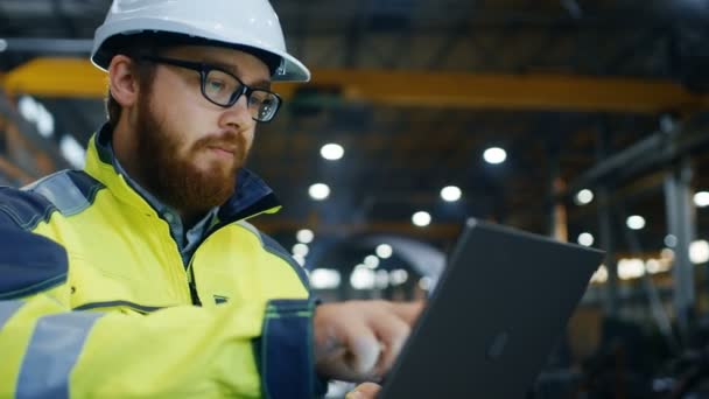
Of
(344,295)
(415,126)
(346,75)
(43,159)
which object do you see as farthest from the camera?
(344,295)

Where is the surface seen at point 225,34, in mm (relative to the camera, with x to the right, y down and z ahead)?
(-248, -318, 1405)

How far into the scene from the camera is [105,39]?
153cm

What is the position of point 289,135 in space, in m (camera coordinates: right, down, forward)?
(-1.32, -1.29, 14.83)

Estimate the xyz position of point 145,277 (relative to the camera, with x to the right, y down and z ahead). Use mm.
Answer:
(-370, 137, 1290)

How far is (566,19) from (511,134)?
555 cm

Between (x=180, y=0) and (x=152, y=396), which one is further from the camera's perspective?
(x=180, y=0)

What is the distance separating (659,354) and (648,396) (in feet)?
4.00

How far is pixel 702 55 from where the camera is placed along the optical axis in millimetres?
7617

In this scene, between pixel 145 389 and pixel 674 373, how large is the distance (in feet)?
23.2

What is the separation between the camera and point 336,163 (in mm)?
15914

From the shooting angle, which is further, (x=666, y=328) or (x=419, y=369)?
(x=666, y=328)

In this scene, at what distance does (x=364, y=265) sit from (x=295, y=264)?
2150cm

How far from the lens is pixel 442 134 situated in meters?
14.8

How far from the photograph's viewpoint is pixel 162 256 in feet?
4.47

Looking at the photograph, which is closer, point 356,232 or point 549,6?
point 549,6

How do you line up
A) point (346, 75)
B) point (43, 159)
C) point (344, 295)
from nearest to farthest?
point (346, 75)
point (43, 159)
point (344, 295)

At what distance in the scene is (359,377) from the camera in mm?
748

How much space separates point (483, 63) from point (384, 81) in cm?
436

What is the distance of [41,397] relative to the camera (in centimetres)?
79

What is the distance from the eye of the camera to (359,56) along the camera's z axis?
11703mm

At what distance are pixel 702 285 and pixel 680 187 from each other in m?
3.97

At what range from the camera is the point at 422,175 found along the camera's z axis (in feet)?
57.5
